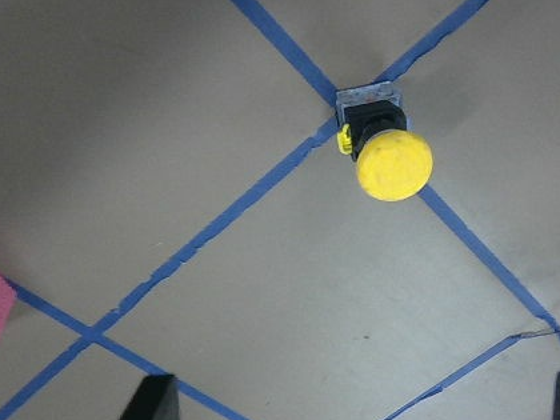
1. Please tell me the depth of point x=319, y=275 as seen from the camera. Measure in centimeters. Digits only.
43.0
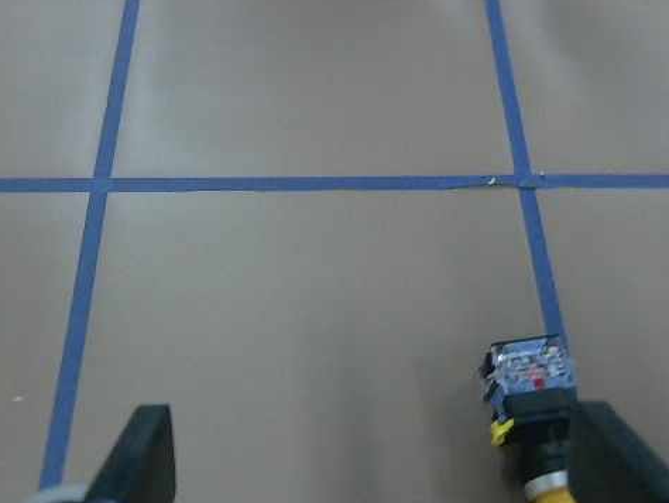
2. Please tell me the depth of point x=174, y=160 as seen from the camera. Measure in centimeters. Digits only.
38.0
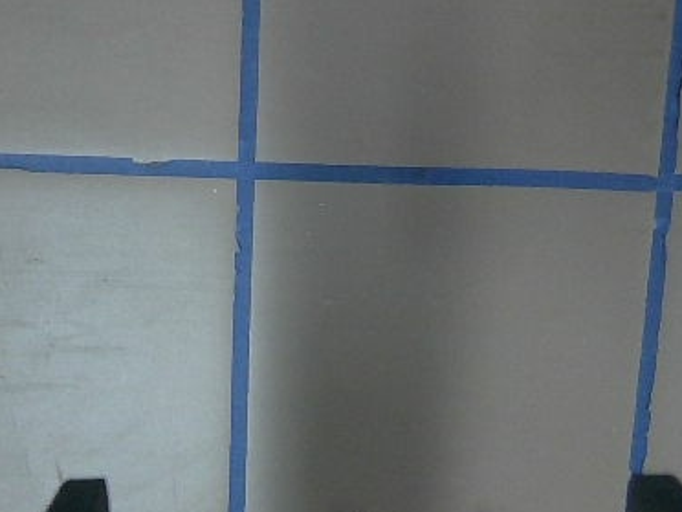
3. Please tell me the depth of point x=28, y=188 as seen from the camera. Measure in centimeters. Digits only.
46.9
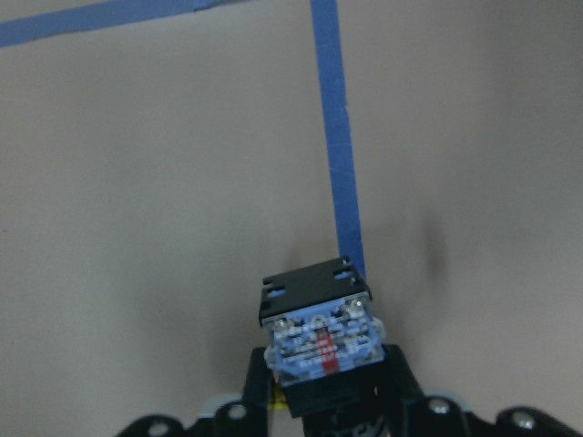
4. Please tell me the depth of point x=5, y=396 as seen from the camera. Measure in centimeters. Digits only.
20.0
